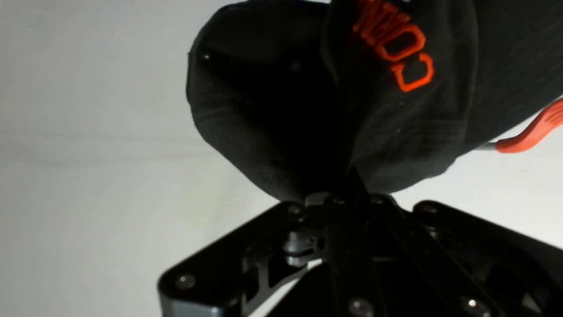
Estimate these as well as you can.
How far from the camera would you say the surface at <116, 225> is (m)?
Around 0.801 meters.

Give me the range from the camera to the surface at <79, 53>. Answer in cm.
That's 90.3 centimeters.

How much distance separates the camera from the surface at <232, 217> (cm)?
It's 74.4 centimeters away.

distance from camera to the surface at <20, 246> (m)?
About 0.841 meters.

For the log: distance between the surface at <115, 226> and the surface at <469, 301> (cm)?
About 87.2 centimeters.

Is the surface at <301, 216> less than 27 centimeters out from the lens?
yep

